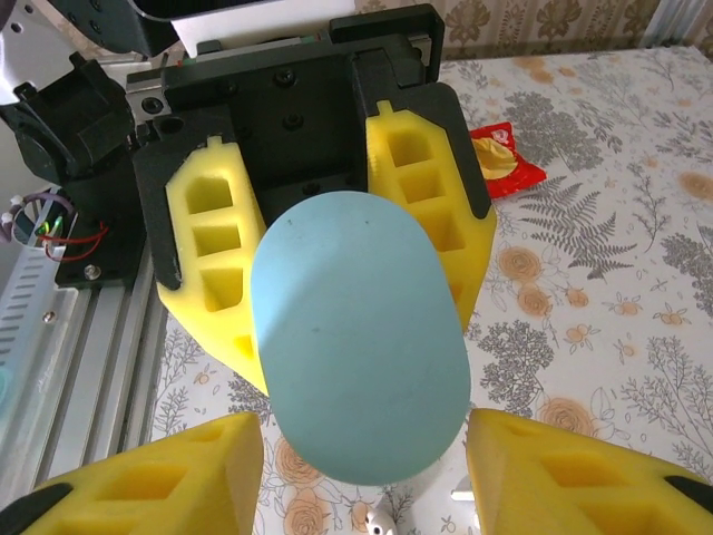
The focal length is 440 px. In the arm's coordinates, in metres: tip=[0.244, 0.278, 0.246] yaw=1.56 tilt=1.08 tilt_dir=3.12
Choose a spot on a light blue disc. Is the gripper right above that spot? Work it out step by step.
Light blue disc: at (357, 334)
Going straight down, the gripper lands at: (365, 433)
Gap right in the image ≈ -0.002 m
Gap up in the image ≈ 0.012 m
Image right, in the arm's axes = (cos(yaw), sin(yaw)) = (cos(1.56), sin(1.56)) = (0.011, 1.000)
Image up, in the arm's axes = (-sin(yaw), cos(yaw)) = (-1.000, 0.011)
Move = gap right × image right + gap up × image up = -0.002 × (0.011, 1.000) + 0.012 × (-1.000, 0.011) = (-0.012, -0.002) m
Goal = tip + move = (0.244, 0.278) + (-0.012, -0.002) = (0.232, 0.276) m
Length of the move = √((-0.012)² + (-0.002)²) = 0.012 m
Lined up (within 0.02 m)? 0.012 < 0.02, so yes
